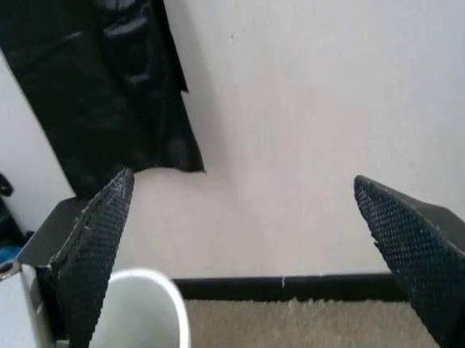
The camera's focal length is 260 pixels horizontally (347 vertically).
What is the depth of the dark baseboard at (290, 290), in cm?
55.7
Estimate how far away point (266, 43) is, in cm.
39.8
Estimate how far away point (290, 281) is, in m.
0.58
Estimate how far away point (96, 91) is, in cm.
46.7
